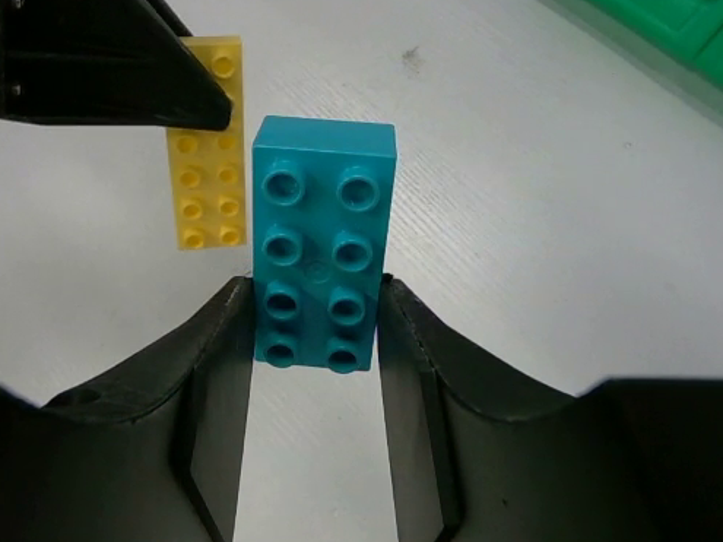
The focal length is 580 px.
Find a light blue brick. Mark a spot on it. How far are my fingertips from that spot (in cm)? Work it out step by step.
Where the fingertips would meet: pixel (315, 290), depth ≈ 14.9 cm
Light blue brick: pixel (324, 171), depth ≈ 12.7 cm
Ahead = object depth - fingertip depth = 12.7 - 14.9 = -2.2 cm
Right of the fingertips ≈ 0.2 cm
Down from the fingertips ≈ -2.9 cm
Total distance = √(ahead² + right² + down²) = √((-2.2)² + 0.2² + (-2.9)²) = 3.6 cm
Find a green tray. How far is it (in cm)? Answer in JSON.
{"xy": [685, 8], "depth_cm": 31.0}
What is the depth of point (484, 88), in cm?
36.1
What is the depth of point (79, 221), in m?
0.377
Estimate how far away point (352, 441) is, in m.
0.306
